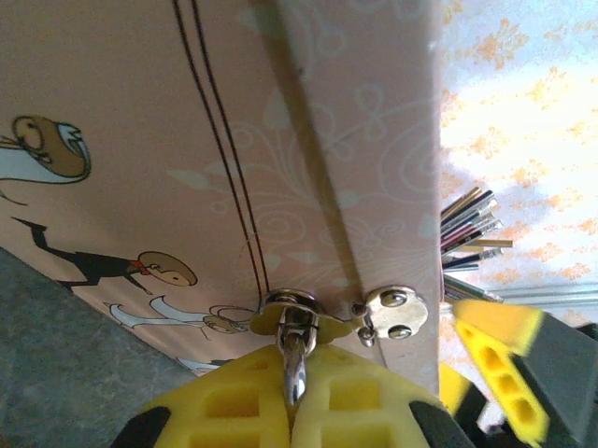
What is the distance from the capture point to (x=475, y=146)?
533 millimetres

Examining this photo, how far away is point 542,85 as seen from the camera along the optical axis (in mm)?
456

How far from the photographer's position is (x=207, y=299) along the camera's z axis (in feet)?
0.284

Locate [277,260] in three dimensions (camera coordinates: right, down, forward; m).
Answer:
(-0.003, 0.007, 0.071)

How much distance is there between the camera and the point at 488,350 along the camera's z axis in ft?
0.576

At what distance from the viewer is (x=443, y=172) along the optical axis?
0.574 m

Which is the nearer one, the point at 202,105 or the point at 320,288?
the point at 202,105

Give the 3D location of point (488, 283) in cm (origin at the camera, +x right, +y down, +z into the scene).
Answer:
(41.6, 12.5, 78.4)

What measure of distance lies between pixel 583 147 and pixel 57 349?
65.2 cm

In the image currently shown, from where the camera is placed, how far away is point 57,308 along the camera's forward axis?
85 millimetres

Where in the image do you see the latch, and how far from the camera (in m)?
(396, 313), 0.081 m

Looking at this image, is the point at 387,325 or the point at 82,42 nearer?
the point at 82,42

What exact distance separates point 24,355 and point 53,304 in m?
0.012

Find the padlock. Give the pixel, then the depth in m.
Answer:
[292, 327], 0.080 m

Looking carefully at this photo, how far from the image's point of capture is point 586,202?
0.592m

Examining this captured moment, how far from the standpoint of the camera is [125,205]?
62 mm

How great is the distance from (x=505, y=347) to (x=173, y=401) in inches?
5.91

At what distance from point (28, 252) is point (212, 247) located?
0.041 metres

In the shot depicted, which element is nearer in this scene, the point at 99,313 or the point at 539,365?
the point at 99,313
